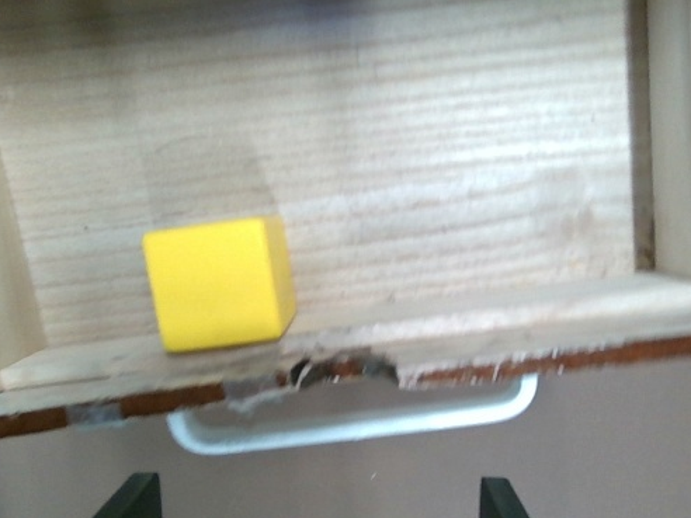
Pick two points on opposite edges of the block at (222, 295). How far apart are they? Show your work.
Actual span ≈ 5.0 cm
Opposite edges: (211, 222), (231, 347)
Span in the image = sqrt((231 - 211)^2 + (347 - 222)^2) = 127 px
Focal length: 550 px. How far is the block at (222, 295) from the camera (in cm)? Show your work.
Distance from the camera = focal length * actual span / span in the image = 550 * 5.0 / 127 = 21.7 cm
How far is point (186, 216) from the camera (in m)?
0.257
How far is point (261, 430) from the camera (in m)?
0.262
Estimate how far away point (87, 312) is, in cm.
26.5
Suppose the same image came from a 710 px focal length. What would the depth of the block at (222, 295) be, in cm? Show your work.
Distance from the camera = focal length * actual span / span in the image = 710 * 5.0 / 127 = 28.0 cm
